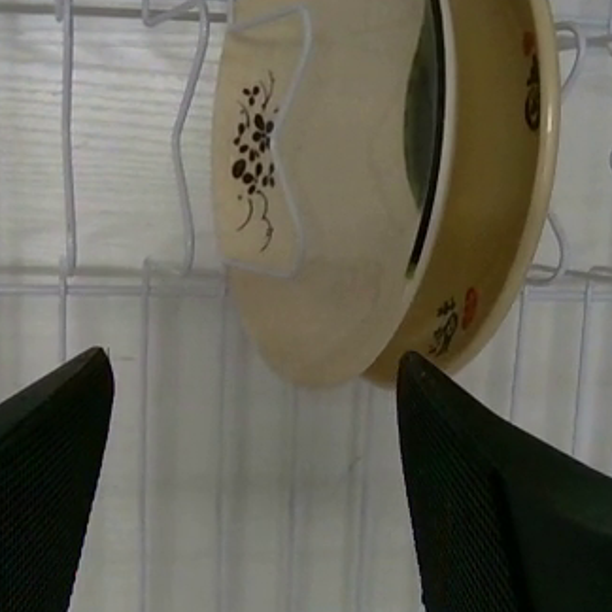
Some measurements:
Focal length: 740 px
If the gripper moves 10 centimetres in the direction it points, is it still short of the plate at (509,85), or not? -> No.
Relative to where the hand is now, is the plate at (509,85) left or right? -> Right.
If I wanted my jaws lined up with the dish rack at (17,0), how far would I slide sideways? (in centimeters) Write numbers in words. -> Left: ten centimetres.
